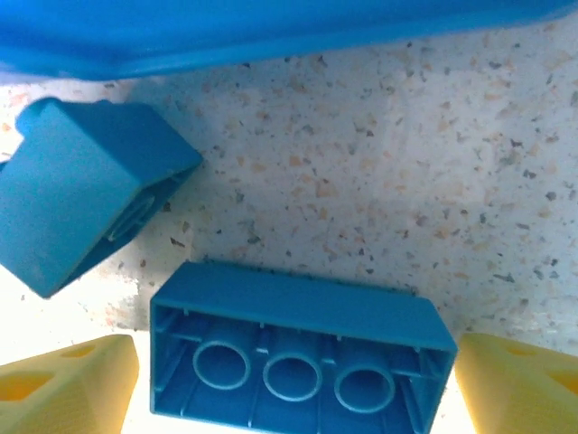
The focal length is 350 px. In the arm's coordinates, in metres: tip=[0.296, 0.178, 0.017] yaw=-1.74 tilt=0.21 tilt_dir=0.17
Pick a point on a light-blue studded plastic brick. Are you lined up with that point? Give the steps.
Light-blue studded plastic brick: at (299, 353)
Where the gripper would land: (295, 352)
Error right in the image ≈ 0.001 m
Error up in the image ≈ 0.011 m
Image right, in the arm's axes = (cos(yaw), sin(yaw)) = (cos(-1.74), sin(-1.74)) = (-0.168, -0.986)
Image up, in the arm's axes = (-sin(yaw), cos(yaw)) = (0.986, -0.168)
Move = error right × image right + error up × image up = 0.001 × (-0.168, -0.986) + 0.011 × (0.986, -0.168) = (0.011, -0.003) m
New position = tip + move = (0.296, 0.178) + (0.011, -0.003) = (0.307, 0.175) m
Length of the move = √(0.011² + (-0.003)²) = 0.011 m
Lined up (within 0.02 m)? 0.011 < 0.02, so yes
